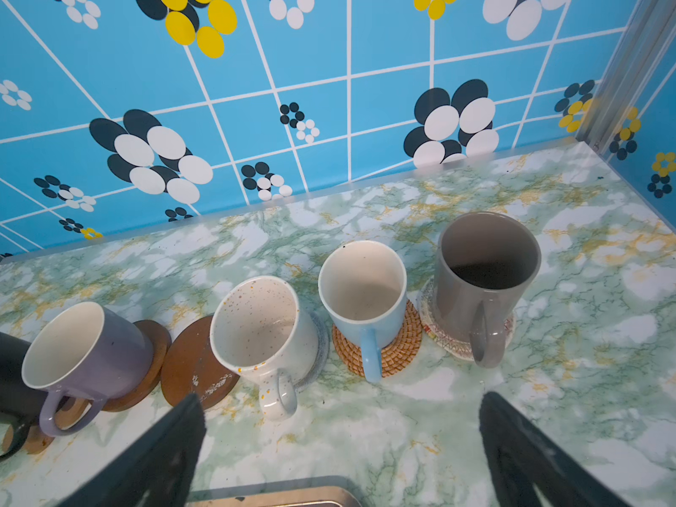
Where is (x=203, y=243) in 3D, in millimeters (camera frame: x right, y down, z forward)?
(-231, -16, 491)

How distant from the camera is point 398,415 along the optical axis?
0.29 meters

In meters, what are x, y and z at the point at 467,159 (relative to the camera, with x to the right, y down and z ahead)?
(0.229, -0.155, 0.495)

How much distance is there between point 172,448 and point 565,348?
358mm

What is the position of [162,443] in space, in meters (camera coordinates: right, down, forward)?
(-0.044, 0.044, 0.072)

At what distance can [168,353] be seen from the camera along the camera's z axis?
1.229 ft

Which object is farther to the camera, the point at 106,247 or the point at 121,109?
the point at 106,247

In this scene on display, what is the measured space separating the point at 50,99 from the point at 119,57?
0.13 meters

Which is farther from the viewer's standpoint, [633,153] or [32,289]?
[32,289]

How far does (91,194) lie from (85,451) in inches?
15.63

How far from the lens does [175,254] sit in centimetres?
48.9

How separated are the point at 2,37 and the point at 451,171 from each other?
24.49 inches

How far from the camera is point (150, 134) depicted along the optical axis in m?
0.45

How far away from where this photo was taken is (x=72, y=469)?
0.33 metres

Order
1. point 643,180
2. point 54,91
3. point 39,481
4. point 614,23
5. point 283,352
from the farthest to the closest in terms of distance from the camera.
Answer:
point 643,180
point 54,91
point 614,23
point 39,481
point 283,352

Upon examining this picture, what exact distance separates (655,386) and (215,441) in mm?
439

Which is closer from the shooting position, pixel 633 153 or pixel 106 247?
pixel 633 153

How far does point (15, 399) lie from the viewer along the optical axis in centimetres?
32.7

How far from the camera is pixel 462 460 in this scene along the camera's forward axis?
0.26m

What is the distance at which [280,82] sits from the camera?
40.1cm

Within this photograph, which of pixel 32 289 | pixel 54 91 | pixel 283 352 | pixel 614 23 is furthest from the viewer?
pixel 32 289

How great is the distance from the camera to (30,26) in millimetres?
339

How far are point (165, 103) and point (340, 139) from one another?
267 mm
